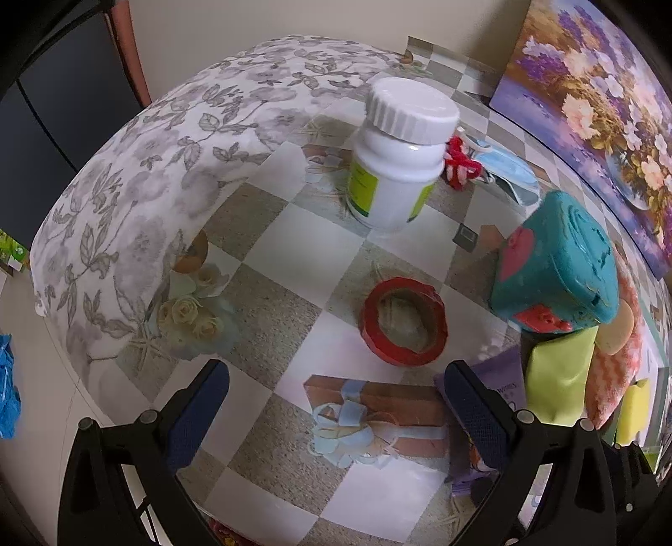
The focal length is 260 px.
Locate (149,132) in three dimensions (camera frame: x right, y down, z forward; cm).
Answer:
(-25.5, -21.5, 23.4)

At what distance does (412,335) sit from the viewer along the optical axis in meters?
0.17

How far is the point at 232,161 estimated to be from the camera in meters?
0.21

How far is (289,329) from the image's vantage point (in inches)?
6.38

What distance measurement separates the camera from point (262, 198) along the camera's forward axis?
0.20 meters

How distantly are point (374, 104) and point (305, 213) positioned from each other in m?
0.10

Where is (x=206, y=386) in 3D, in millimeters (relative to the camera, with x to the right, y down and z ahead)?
(-49, 37, 85)

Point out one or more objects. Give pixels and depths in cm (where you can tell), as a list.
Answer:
- flower painting (596, 105)
- white pill bottle (399, 155): 12.0 cm
- yellow sponge (633, 412)
- teal plastic box (558, 269)
- blue face mask (508, 167): 21.0 cm
- red tape roll (402, 321): 16.8 cm

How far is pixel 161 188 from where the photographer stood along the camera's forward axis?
198mm

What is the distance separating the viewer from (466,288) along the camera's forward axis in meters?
0.18

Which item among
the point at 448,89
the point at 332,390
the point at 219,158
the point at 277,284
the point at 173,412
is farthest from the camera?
the point at 448,89

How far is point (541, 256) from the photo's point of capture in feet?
0.38

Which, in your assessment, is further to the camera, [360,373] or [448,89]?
[448,89]

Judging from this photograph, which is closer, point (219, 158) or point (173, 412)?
point (173, 412)

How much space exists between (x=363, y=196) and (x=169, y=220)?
16.5 centimetres

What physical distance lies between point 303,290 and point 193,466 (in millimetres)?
148

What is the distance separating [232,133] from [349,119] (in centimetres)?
13.0

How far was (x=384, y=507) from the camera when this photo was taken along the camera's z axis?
0.12 m
